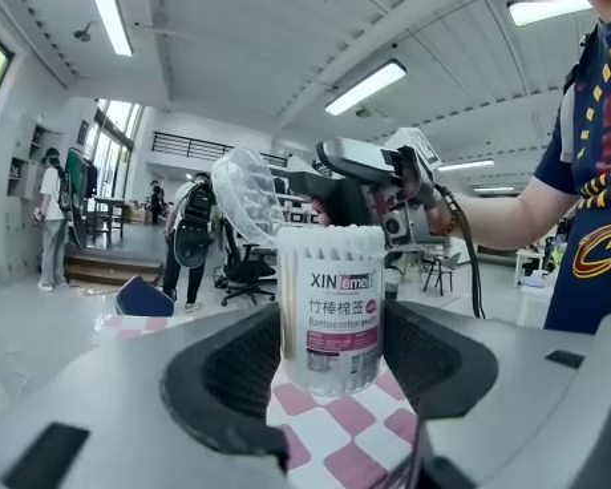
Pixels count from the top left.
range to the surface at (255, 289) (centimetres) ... 286
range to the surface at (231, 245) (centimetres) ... 239
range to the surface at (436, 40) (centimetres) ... 102
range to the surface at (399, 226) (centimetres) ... 20
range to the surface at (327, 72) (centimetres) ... 179
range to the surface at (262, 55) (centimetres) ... 169
